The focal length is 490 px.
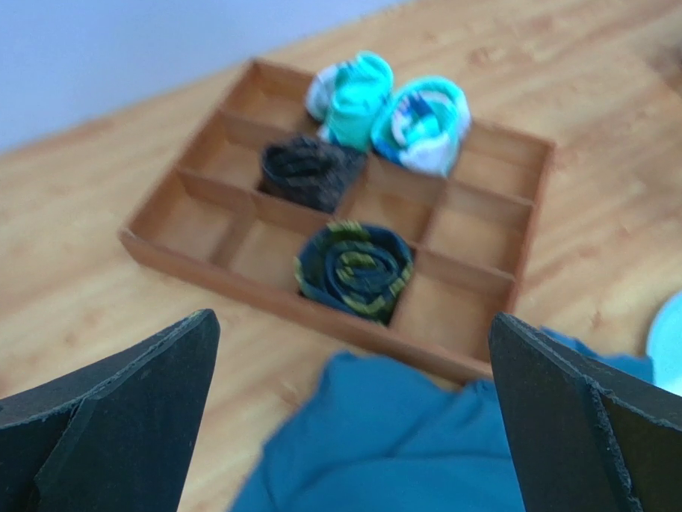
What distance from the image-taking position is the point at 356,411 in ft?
1.227

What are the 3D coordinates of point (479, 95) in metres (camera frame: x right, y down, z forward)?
(0.169, -0.196, 0.590)

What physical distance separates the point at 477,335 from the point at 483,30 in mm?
446

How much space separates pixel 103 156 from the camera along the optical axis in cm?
55.0

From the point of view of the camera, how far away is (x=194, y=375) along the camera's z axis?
12.7 centimetres

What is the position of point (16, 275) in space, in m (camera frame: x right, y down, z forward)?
(-0.313, 0.019, 0.472)

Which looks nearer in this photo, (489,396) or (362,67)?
(489,396)

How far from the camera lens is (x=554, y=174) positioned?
52.3 cm

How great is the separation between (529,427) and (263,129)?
467mm

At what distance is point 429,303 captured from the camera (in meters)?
0.446

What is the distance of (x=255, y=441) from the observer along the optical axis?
388mm

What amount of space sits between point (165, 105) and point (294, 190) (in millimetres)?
239

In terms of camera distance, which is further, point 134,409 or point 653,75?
point 653,75

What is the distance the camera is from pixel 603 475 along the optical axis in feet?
0.255

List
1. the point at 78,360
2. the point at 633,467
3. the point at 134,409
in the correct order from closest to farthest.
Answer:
1. the point at 633,467
2. the point at 134,409
3. the point at 78,360

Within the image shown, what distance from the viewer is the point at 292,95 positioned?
58.5cm

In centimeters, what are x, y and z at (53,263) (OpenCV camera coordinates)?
(-28.1, 0.7, 47.8)

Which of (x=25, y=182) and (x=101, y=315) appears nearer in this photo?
(x=101, y=315)

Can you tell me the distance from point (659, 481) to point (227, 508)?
1.187 ft

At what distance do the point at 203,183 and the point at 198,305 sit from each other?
123 millimetres

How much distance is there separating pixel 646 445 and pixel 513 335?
2.34 inches

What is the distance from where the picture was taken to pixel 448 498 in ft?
1.069

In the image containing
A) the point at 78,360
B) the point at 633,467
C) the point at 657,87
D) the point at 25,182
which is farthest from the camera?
the point at 657,87
